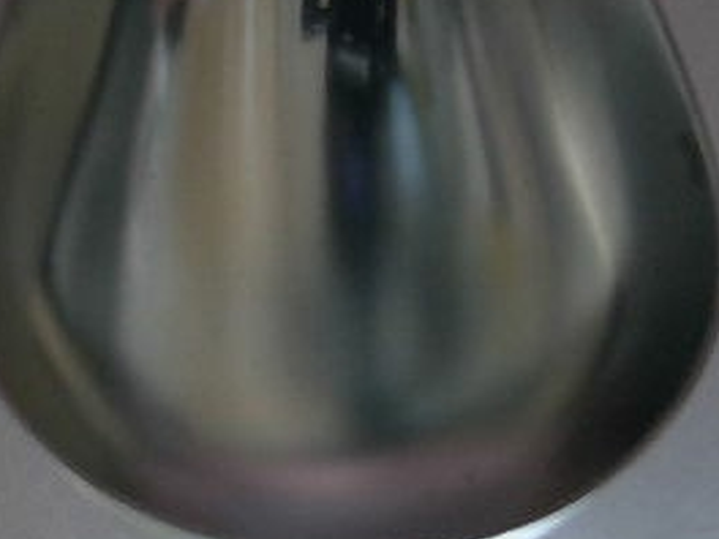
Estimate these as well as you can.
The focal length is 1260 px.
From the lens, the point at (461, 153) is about 0.139m away.
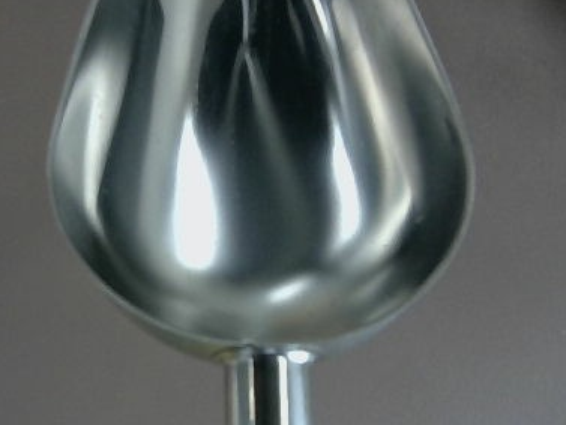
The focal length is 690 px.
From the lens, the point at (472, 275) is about 0.382m away.
